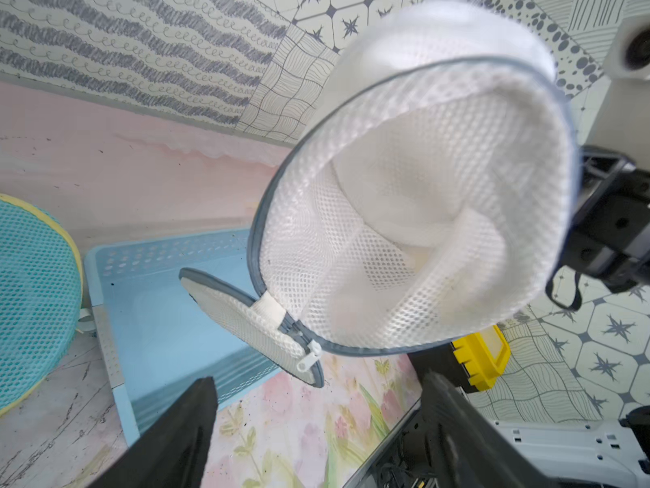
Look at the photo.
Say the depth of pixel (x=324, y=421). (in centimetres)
47.6 centimetres.

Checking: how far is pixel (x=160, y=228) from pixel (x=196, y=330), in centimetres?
16.9 centimetres.

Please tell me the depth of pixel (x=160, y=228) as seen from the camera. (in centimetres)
44.5 centimetres.

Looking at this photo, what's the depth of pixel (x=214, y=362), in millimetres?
403 millimetres.

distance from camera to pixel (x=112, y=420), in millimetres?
306 millimetres.

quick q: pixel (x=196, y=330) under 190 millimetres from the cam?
No.

